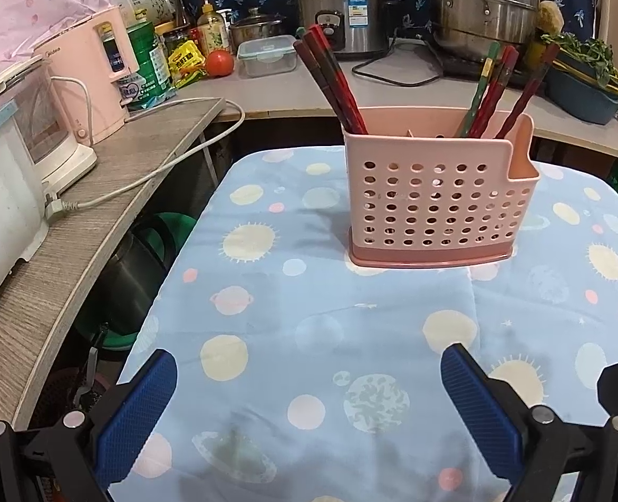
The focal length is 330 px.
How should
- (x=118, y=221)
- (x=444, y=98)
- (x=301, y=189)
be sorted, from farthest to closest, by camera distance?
(x=444, y=98), (x=301, y=189), (x=118, y=221)

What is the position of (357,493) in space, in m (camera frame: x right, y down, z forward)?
(0.035, 0.173, 0.182)

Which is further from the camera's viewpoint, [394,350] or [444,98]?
[444,98]

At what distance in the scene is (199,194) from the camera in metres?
0.66

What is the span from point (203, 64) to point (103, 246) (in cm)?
64.8

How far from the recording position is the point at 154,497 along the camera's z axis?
18.2 cm

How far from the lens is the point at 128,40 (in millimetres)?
431

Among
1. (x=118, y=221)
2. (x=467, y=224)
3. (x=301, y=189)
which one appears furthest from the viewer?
(x=301, y=189)

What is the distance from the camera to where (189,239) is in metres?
0.38

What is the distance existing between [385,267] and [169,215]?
0.53m

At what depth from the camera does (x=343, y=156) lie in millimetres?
467

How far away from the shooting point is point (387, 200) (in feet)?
0.86

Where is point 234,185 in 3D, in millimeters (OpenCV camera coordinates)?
(-106, -94, 447)

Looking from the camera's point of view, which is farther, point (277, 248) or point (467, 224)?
point (277, 248)

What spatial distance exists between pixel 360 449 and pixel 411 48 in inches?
39.23

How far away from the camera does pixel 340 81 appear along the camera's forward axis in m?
0.20

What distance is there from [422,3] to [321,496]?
1183 mm

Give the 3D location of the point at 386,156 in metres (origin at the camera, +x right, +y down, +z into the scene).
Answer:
(0.058, -0.071, 0.232)

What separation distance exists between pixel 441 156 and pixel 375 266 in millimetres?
133

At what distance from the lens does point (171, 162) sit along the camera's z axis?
37.2 cm

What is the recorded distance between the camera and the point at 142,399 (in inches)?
3.19

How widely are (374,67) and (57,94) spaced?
0.67 meters

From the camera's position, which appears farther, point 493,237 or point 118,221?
point 118,221
